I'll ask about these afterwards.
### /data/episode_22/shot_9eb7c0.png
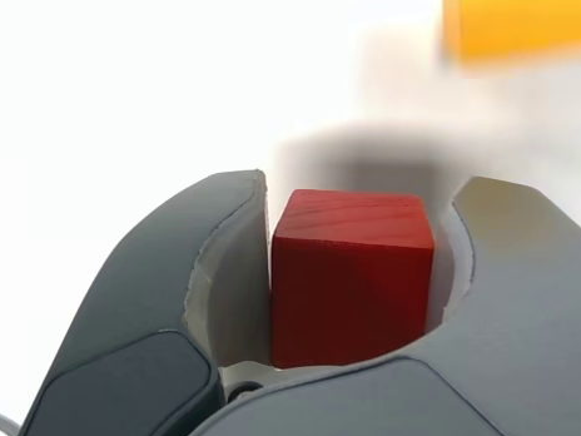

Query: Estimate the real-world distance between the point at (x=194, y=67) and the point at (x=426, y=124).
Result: Straight line: 11 cm.
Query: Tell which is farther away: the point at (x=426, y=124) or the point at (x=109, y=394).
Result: I think the point at (x=426, y=124).
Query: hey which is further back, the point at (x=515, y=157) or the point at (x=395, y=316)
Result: Looks like the point at (x=515, y=157).
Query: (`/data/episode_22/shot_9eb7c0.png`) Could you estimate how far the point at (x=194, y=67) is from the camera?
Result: I'd estimate 22 cm.
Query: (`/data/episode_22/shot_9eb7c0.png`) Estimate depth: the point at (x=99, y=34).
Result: The camera is 22 cm from the point at (x=99, y=34).
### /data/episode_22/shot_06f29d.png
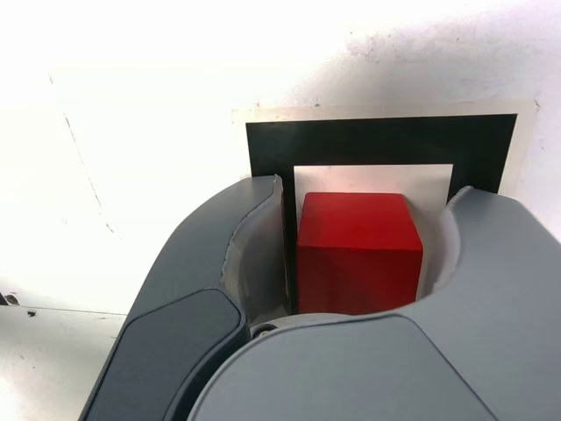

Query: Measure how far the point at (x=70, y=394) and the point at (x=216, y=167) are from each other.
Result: Roughly 23 cm.
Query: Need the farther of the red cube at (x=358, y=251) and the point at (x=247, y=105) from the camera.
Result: the point at (x=247, y=105)
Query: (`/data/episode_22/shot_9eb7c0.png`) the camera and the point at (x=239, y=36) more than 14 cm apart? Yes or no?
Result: Yes.
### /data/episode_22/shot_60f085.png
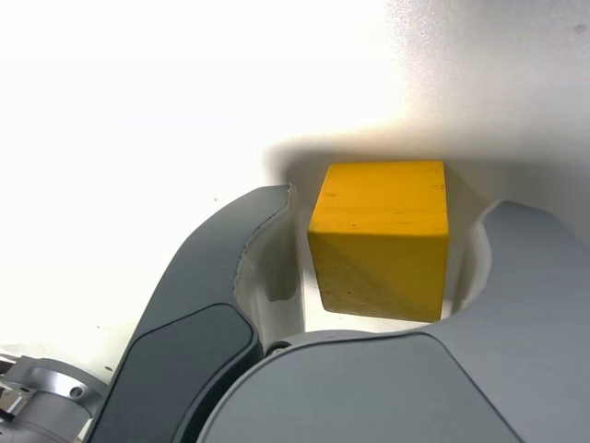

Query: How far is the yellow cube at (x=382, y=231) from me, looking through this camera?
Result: Close to 10 cm.
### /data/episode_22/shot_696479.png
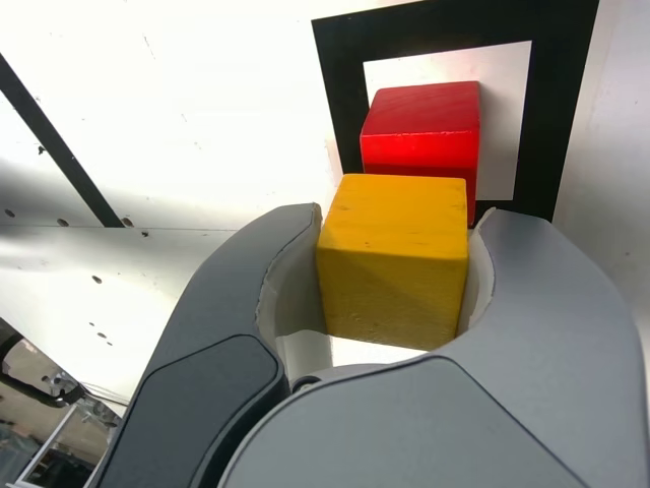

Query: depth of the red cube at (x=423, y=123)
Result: I'd say 14 cm.
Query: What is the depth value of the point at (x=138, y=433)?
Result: It's about 6 cm away.
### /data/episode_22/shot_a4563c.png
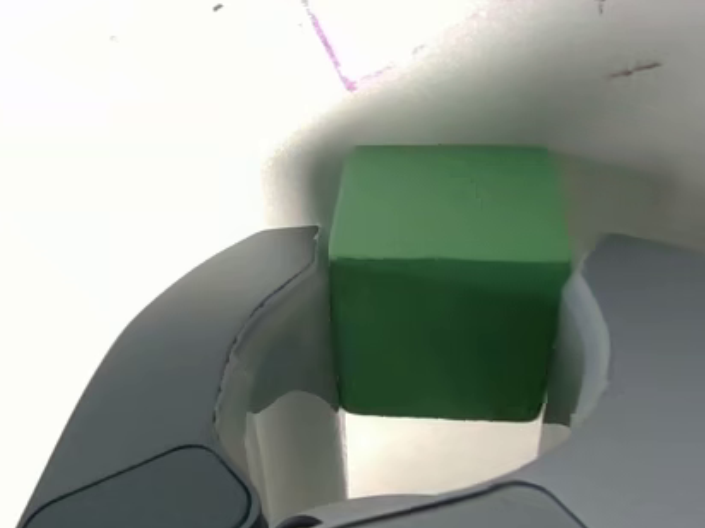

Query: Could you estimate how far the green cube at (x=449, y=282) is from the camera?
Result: I'd say 11 cm.
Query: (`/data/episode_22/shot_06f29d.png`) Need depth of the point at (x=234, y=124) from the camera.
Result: Its depth is about 14 cm.
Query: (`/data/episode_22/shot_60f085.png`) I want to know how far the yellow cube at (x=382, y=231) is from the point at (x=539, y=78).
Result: It comes to 6 cm.
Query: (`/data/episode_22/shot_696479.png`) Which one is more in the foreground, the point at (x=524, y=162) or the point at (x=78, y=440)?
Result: The point at (x=524, y=162) is in front.
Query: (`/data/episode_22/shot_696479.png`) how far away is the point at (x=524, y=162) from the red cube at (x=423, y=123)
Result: Looks like 6 cm.
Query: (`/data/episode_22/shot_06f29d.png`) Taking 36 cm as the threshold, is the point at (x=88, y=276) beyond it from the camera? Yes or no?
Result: No.
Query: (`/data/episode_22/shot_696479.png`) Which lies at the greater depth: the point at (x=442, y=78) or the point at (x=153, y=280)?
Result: The point at (x=153, y=280), I'd say.
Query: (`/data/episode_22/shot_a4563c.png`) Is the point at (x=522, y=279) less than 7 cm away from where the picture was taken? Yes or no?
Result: No.
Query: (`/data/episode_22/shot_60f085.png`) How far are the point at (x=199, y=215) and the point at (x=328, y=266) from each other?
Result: Roughly 9 cm in a straight line.
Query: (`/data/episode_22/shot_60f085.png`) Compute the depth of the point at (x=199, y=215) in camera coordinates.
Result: 18 cm.
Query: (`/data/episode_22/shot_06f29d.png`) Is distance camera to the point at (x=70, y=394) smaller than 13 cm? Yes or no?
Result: No.
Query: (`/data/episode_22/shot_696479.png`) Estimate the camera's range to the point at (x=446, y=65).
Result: 15 cm or so.
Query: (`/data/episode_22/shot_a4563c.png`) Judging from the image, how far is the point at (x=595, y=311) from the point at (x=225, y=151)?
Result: My estimate is 9 cm.
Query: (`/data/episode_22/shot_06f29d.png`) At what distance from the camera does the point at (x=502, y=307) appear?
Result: I'd say 6 cm.
